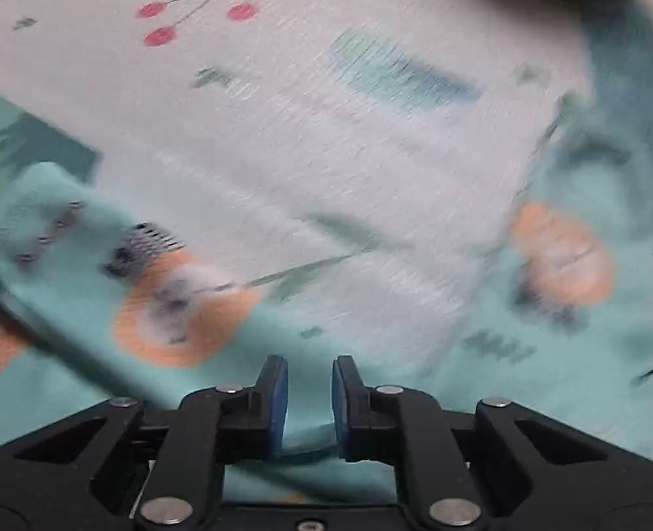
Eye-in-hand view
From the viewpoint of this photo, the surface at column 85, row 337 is 18.5 cm away.
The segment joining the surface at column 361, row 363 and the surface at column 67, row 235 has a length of 14.2 cm.
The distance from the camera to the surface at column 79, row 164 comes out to 24.9 cm.
